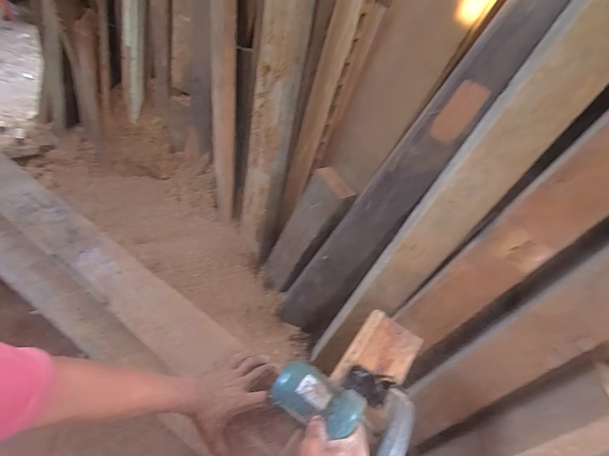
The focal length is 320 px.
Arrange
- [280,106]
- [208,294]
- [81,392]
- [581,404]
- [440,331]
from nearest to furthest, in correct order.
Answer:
[81,392] → [581,404] → [440,331] → [280,106] → [208,294]

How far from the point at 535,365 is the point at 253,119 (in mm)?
976

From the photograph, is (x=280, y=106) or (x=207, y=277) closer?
(x=280, y=106)

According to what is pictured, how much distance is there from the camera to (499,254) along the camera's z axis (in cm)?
67.0

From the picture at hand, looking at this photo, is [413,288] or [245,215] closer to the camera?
[413,288]

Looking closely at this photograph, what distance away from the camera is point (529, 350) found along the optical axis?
663mm

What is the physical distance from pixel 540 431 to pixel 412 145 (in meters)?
0.663

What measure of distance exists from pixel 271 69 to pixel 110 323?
0.785m

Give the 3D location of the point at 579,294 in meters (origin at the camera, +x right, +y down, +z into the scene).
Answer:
(0.505, 0.122, 0.592)

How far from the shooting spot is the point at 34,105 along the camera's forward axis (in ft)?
6.539

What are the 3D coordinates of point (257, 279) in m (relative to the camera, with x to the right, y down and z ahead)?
(-0.184, 0.203, 1.270)

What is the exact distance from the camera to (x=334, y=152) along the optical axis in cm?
101.7

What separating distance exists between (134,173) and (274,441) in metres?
1.390

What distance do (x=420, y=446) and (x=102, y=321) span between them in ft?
2.987

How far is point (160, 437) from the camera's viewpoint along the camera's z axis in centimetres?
112.6

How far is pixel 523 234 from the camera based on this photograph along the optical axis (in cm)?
63.8

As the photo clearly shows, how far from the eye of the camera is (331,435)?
424 mm

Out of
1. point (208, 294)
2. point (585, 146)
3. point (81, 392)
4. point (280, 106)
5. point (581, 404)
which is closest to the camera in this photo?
point (81, 392)

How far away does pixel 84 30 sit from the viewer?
3.607ft

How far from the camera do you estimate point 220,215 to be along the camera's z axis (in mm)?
1321

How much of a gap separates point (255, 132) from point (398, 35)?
0.492 metres

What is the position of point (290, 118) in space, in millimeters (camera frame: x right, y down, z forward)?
(-44, -334, 981)

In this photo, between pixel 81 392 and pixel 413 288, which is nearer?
pixel 81 392
